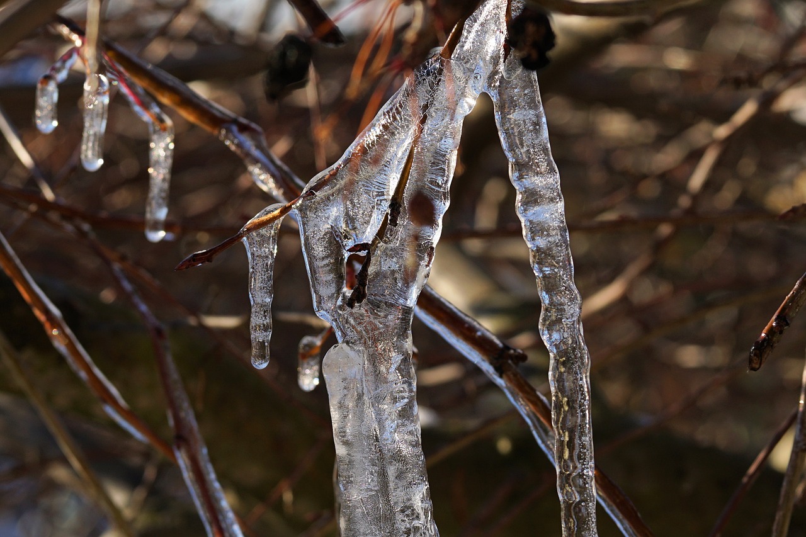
[request] Depth check: which is nearer the camera, the ice-covered twig at pixel [250, 152] or point [136, 383]?
[reply] ice-covered twig at pixel [250, 152]
[request] For this image, determine the depth of the ice-covered branch at pixel [184, 425]. [inches]
[reply] 16.6
[request] Is the ice sheath on stem at pixel [551, 287] farther from the camera than the brown twig at pixel [294, 189]?
[reply] No.
[request] how far away is point [533, 135] from the camera in this shot
[inches]
[reply] 13.3
[request] Tell me the distance between the camera and point [525, 42]. [inches]
[reply] 13.1
[request] Point [395, 211] is how far from the camera in inches?
[reply] 13.3
[request] What's the 3D distance the brown twig at pixel [294, 189] to point [395, 211] in inches?
[reply] 2.9
